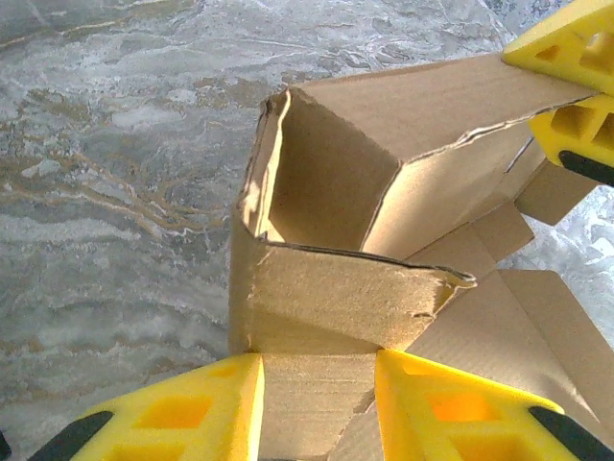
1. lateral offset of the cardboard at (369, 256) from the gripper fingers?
Just about 0.009m right.
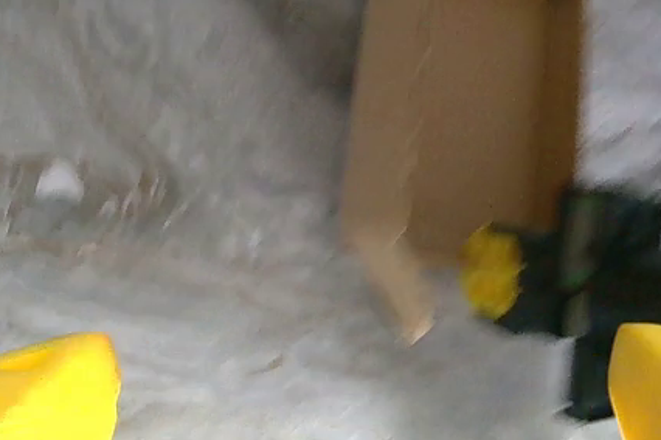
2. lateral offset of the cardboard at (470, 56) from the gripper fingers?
Just about 0.072m right.
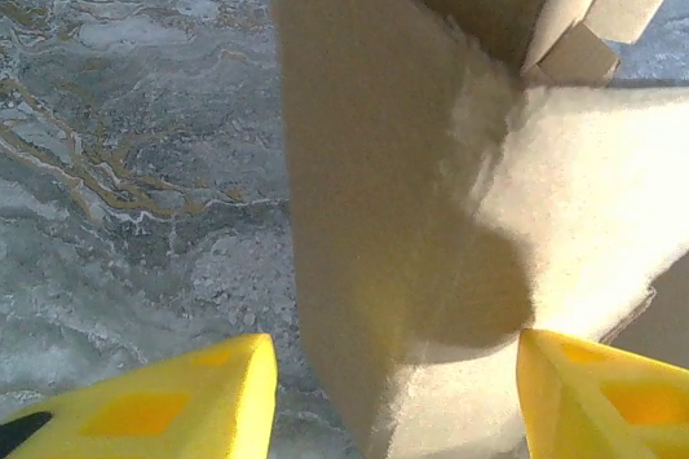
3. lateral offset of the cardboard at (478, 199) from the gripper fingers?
Just about 0.010m right.
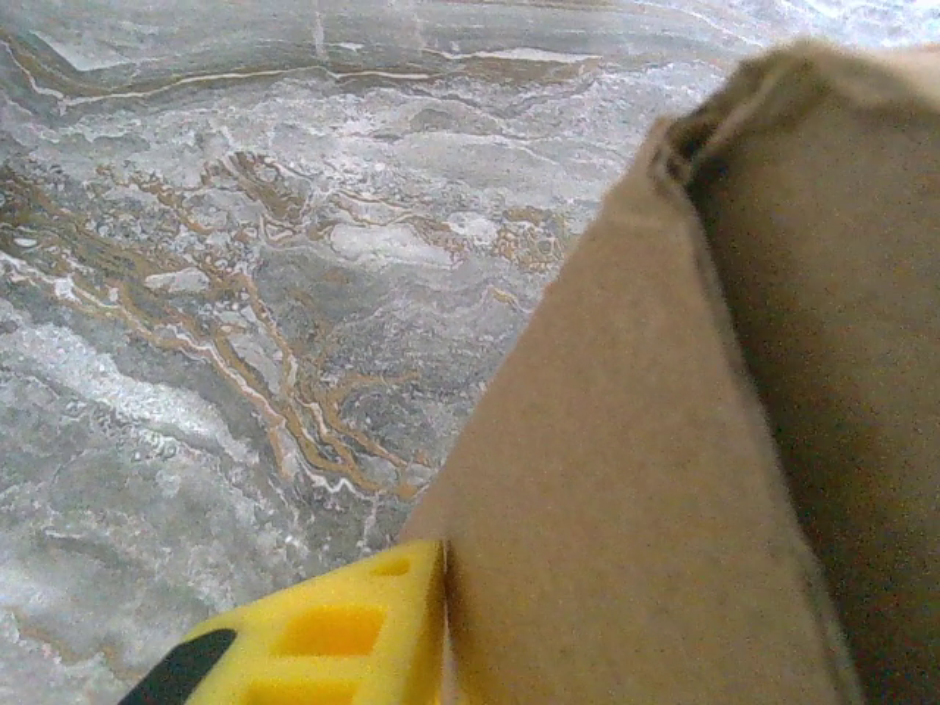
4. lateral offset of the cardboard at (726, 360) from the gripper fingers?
Just about 0.020m right.
